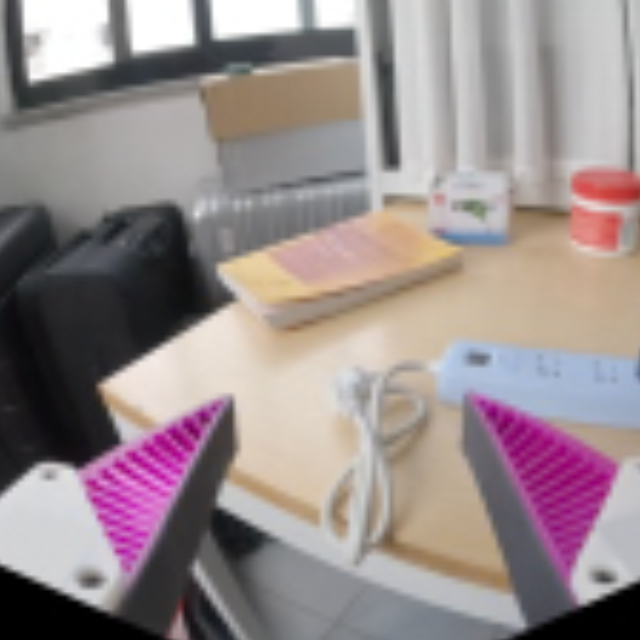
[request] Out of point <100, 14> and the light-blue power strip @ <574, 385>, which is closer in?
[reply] The light-blue power strip @ <574, 385>.
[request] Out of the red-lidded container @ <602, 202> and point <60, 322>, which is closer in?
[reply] The red-lidded container @ <602, 202>.
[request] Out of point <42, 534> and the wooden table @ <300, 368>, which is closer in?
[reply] Point <42, 534>.
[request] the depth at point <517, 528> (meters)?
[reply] 0.098 meters.
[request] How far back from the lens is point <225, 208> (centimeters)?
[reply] 98.6 centimeters.
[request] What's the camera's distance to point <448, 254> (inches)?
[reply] 21.2 inches.
